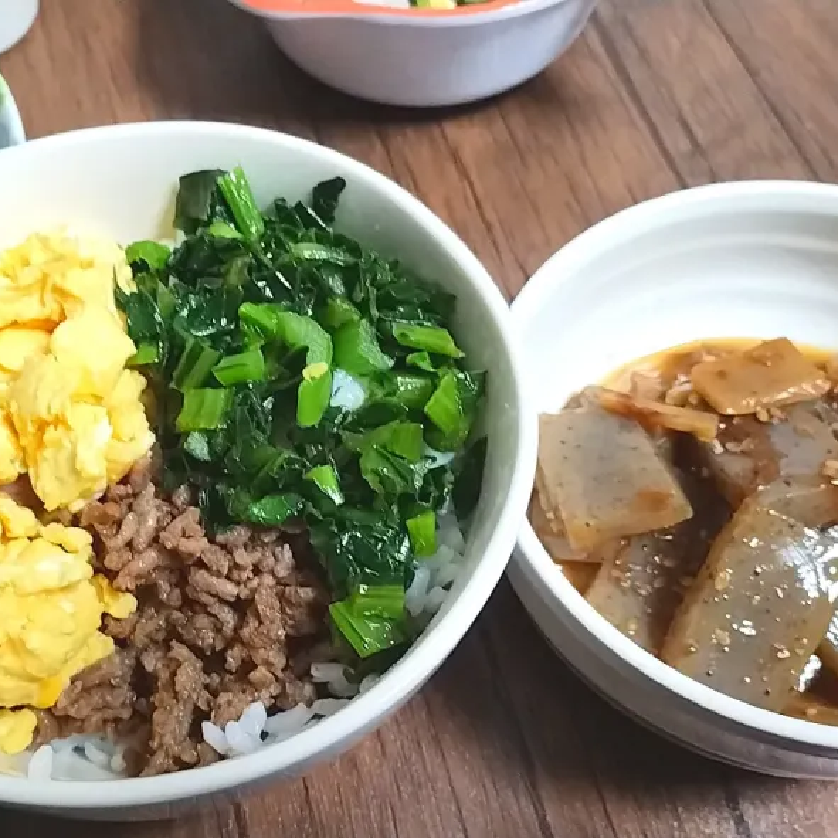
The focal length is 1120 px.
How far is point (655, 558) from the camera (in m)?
0.249
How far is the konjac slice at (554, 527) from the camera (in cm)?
25.3
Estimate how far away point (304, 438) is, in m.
0.237
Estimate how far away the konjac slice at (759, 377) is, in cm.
27.2
